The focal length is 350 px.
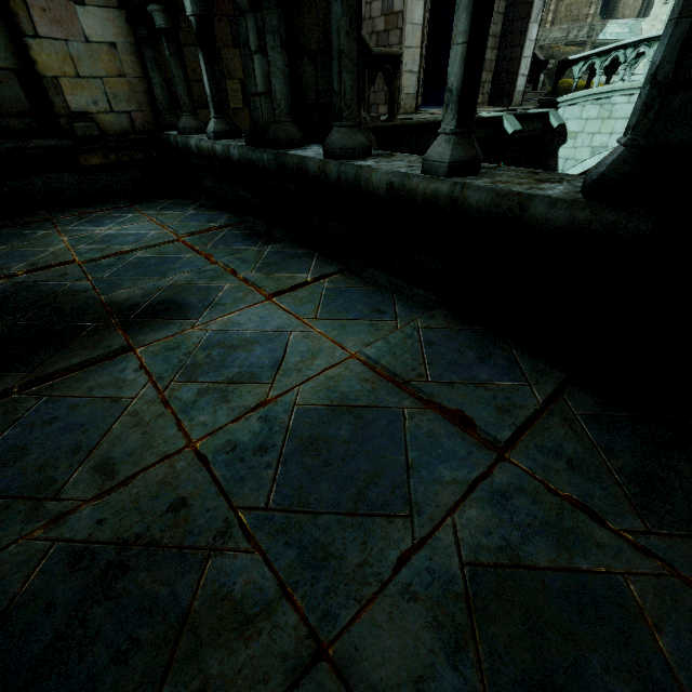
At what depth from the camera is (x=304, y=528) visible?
1.26 meters

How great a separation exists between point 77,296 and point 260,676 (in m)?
2.94

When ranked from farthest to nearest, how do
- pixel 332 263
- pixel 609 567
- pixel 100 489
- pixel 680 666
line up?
pixel 332 263
pixel 100 489
pixel 609 567
pixel 680 666

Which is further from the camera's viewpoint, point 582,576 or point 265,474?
point 265,474

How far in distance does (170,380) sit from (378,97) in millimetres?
11809

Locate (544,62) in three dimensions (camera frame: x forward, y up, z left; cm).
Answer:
(1458, 1196, -836)

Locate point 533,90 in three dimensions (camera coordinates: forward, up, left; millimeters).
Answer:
(15297, 11305, -8294)

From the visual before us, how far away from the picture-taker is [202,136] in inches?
172

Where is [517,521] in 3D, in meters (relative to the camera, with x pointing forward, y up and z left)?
(1.26, -0.64, -0.63)

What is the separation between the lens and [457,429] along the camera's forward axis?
1611 millimetres

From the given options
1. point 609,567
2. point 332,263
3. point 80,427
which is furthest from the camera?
point 332,263

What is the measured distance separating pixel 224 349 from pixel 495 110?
42.9 ft

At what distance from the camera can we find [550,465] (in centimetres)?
145

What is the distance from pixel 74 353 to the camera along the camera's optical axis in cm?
209

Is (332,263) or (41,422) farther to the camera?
(332,263)

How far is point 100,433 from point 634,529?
2.24 meters

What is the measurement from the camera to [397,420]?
5.47 ft

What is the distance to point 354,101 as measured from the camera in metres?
2.49

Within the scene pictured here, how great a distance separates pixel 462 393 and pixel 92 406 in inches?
74.5

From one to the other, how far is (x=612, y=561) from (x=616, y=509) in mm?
217

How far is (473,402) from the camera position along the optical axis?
1.70 metres

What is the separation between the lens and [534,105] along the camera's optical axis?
14.9 metres

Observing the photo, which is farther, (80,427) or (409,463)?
(80,427)
